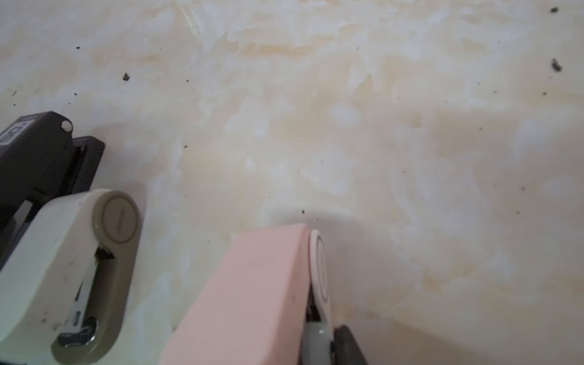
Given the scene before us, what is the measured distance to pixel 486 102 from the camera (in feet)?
0.423

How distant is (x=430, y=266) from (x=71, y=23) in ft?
1.166

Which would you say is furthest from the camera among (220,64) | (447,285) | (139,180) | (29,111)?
(29,111)

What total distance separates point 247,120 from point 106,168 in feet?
0.294

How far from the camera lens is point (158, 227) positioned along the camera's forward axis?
14.4 cm

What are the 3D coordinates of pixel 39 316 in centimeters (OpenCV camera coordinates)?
(-8.4, 4.2, 9.7)

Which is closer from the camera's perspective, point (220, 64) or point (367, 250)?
point (367, 250)

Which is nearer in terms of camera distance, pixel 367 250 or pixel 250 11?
pixel 367 250

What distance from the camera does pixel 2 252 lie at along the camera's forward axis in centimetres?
13.2

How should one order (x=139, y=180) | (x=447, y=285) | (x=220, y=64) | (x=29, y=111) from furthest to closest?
(x=29, y=111) → (x=220, y=64) → (x=139, y=180) → (x=447, y=285)

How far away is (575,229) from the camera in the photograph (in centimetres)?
9.9

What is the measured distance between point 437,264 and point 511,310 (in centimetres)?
2.4

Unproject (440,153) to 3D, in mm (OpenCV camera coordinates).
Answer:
(64, -11, 123)

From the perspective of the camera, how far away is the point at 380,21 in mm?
170

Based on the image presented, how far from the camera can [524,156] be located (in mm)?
114

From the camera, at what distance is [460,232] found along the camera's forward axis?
0.351ft

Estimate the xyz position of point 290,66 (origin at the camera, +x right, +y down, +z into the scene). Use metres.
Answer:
(-0.001, -0.065, 0.172)

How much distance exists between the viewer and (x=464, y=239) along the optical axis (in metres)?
0.106

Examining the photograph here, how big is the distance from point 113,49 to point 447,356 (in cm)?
28.3

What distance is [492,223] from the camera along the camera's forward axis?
106mm

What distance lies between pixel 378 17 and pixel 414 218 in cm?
12.0

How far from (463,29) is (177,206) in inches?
6.76
